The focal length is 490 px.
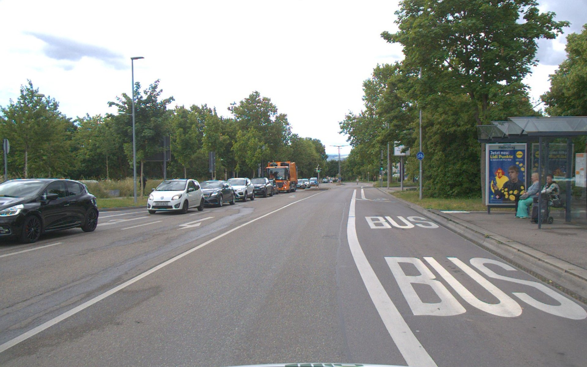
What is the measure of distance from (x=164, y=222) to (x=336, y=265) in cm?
938

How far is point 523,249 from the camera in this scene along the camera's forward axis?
926cm

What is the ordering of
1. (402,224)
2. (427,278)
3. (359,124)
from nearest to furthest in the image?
(427,278), (402,224), (359,124)

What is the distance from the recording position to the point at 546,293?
256 inches

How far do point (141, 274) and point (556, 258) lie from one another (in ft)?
21.9

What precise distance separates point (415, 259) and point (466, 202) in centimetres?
1388

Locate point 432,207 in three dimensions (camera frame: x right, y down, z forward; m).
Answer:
(5.50, 1.04, 20.27)

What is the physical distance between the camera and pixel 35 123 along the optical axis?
30115 millimetres

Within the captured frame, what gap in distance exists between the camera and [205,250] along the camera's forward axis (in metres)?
9.95

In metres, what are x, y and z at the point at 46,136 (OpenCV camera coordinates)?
(-15.31, -2.55, 30.04)

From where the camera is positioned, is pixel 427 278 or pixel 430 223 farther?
pixel 430 223

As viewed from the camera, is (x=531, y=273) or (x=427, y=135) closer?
(x=531, y=273)

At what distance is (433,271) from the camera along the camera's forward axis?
7946 mm

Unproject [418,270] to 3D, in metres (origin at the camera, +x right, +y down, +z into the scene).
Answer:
(1.97, 1.40, 8.09)

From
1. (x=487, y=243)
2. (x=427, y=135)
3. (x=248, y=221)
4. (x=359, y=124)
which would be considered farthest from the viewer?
(x=359, y=124)

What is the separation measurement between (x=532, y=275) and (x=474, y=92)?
1467 cm

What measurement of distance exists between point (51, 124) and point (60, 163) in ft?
27.3

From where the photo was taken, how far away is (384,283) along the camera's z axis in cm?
705

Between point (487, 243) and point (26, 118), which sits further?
point (26, 118)

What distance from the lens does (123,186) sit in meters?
39.9

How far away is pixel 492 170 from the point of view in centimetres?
1669

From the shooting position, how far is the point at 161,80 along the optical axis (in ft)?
98.9

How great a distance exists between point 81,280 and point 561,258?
295 inches
